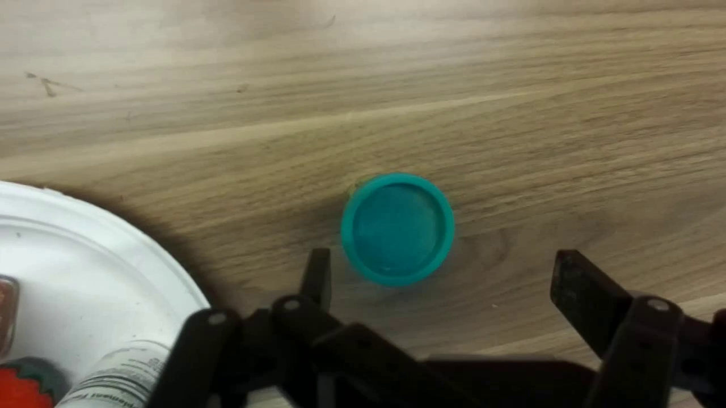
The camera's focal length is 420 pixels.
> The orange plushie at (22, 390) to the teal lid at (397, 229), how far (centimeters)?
About 19.2 centimeters, straight-line.
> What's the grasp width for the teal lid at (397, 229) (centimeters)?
Looks like 5.1 centimeters.
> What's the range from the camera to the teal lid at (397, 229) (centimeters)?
Roughly 18.7 centimeters.
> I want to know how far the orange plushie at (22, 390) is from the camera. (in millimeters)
196 millimeters.
